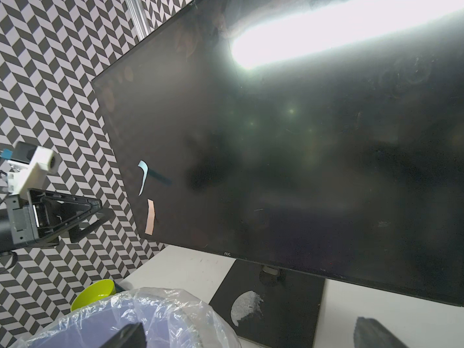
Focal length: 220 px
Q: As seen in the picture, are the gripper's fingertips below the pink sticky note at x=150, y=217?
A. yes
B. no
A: A.
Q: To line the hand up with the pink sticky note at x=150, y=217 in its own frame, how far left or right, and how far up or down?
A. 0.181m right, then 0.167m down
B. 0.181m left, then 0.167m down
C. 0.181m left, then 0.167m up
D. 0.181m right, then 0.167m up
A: B.
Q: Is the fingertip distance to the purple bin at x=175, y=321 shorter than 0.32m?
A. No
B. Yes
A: B.
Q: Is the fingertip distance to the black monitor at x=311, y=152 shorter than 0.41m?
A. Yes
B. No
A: A.
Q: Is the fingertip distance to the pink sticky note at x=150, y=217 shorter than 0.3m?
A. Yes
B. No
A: B.
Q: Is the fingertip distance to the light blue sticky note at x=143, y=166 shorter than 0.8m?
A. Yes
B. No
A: A.
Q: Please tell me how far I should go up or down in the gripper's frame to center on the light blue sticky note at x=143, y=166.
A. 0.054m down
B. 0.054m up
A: A.
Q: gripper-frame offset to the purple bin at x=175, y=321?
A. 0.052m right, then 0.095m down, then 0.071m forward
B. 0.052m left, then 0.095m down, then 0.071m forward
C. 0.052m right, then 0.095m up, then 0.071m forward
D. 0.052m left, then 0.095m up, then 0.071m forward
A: B.
